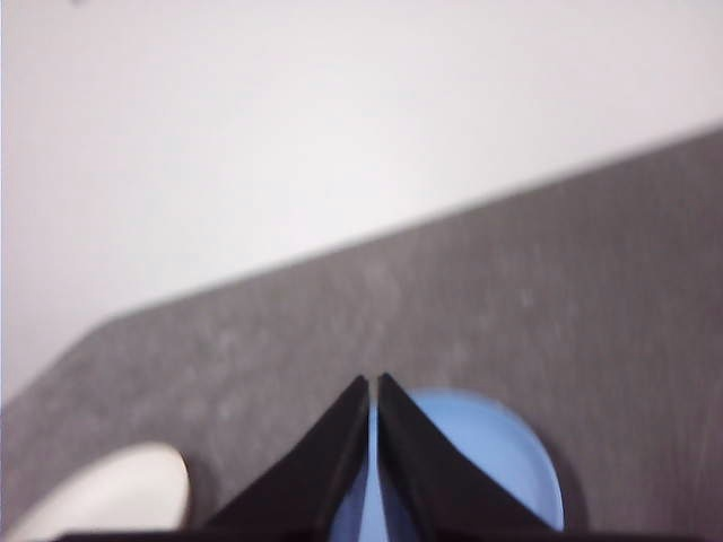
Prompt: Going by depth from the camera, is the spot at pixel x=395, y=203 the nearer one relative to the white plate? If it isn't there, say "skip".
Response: no

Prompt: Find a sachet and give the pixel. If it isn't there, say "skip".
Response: skip

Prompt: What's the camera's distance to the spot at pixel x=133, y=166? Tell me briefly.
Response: Around 0.828m.

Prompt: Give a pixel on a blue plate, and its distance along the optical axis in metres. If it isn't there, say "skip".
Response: x=497, y=452, 0.331m

